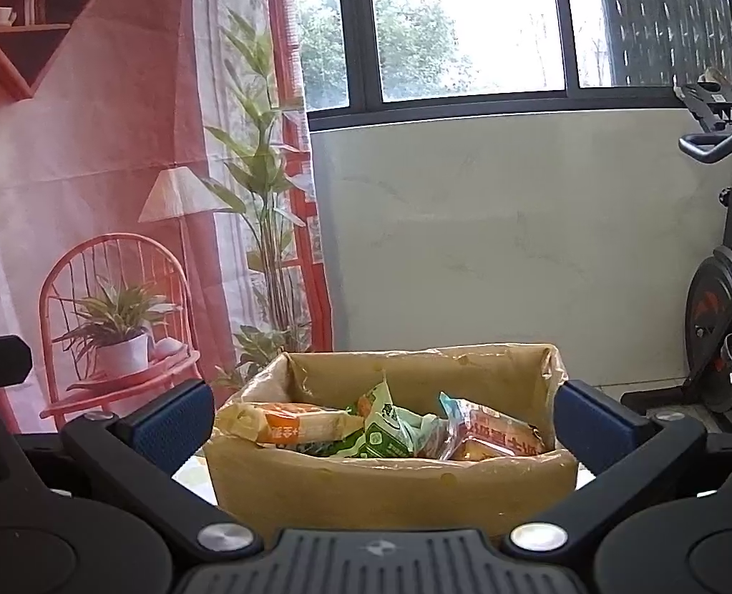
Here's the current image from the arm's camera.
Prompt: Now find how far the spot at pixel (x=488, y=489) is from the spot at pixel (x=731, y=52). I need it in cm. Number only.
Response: 198.1

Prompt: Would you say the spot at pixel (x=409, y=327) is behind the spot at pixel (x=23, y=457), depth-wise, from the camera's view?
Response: yes

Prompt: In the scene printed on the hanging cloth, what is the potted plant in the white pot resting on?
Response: A red chair

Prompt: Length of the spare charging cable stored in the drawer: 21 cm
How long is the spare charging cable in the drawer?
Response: 21 cm

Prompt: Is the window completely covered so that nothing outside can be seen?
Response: No, trees are visible outside.

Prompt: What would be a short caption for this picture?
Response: Gripper facing a box of packaged snacks

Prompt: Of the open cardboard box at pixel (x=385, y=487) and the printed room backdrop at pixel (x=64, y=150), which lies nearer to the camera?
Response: open cardboard box

